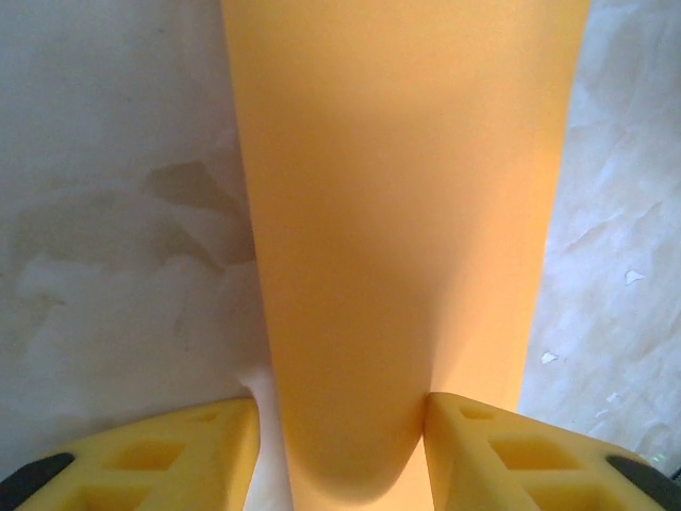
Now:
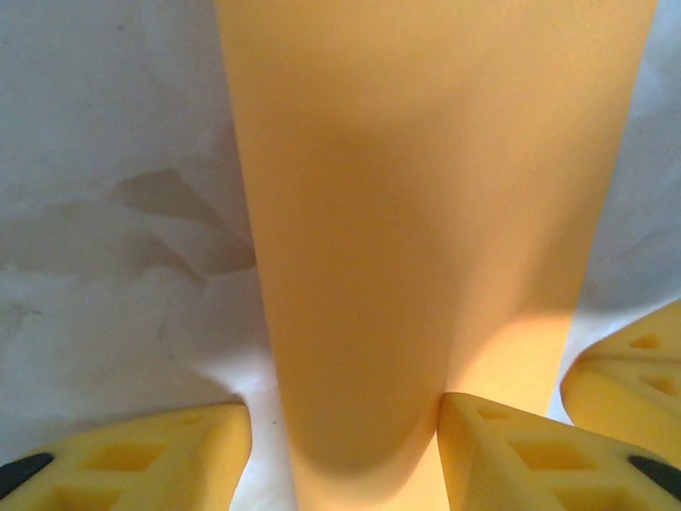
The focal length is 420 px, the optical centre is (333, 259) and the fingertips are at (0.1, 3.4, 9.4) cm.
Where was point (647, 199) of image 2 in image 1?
[586, 198]
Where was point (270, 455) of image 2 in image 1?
[275, 453]
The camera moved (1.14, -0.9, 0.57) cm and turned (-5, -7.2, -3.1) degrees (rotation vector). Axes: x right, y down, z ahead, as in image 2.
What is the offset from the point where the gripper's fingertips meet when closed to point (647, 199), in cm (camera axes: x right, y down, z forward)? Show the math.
Match in image 1: (586, 198)
Lens distortion: small
Without the rotation = (586, 198) rotated by (5, 7.2, 3.1) degrees = (674, 169)
Parallax in y = 169 − 199 = -30 px
Pixels from centre = 169 − 259 = -90 px
Depth = (focal length × move down − pixels from centre × move ahead) / parallax = (420 × (-0.9) − (-90) × 0.57) / (-30) = (-378 − (-51.3)) / (-30) = -326.7 / (-30) = 10.9 cm
Right of the camera ≈ 8.3 cm
Down from the camera ≈ -1.6 cm
From the fingertips = (right, down, depth) − fingertips = (8.3, -1.6, 10.9) − (0.1, 3.4, 9.4) = (8.2, -5.0, 1.5) cm
Is that point where the fingertips would close? no
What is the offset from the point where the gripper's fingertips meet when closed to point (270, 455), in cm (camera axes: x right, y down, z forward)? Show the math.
Match in image 1: (275, 453)
Lens distortion: small
Without the rotation = (275, 453) rotated by (5, 7.2, 3.1) degrees = (320, 407)
Parallax in x = 320 − 270 = 50 px
Pixels from centre = 320 − 333 = -13 px
Depth = (focal length × move right − pixels from centre × move ahead) / parallax = (420 × 1.14 − (-13) × 0.57) / 50 = (478.8 − (-7.41)) / 50 = 486.21 / 50 = 9.7 cm
Right of the camera = (x − centre x) × depth / focal length = (270 − 333) × 9.7 / 420 = -1.5 cm
Down from the camera = (y − centre y) × depth / focal length = (455 − 259) × 9.7 / 420 = 4.5 cm
From the fingertips = (right, down, depth) − fingertips = (-1.5, 4.5, 9.7) − (0.1, 3.4, 9.4) = (-1.6, 1.1, 0.3) cm
Is that point where the fingertips would close? maybe
